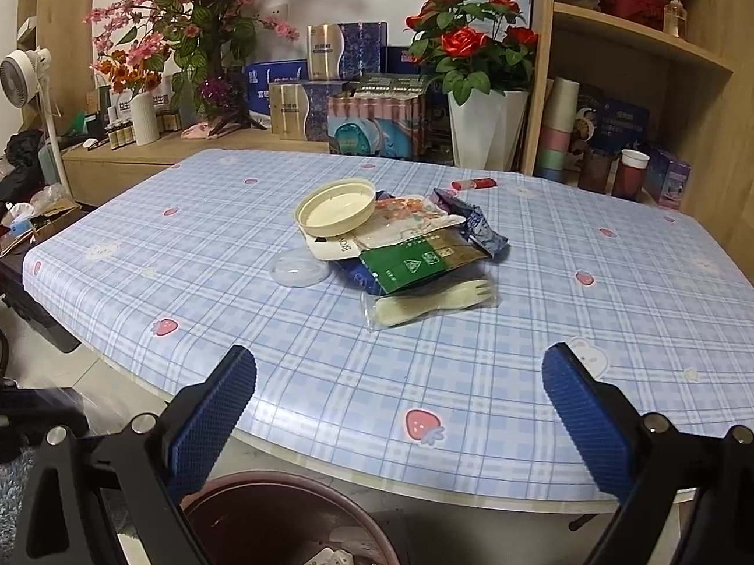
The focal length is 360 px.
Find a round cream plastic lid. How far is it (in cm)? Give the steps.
Position in the image: (349, 200)
Edge pixels: (297, 223), (375, 193)
Span in pixels = √((375 - 297)² + (223 - 193)²) = 84 px
True span ≈ 9.2 cm
Depth = focal length · true span / span in pixels = 360 · 9.2 / 84 = 39.4 cm
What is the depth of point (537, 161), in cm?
70.0
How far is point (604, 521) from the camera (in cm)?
49.1
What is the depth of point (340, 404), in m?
0.25
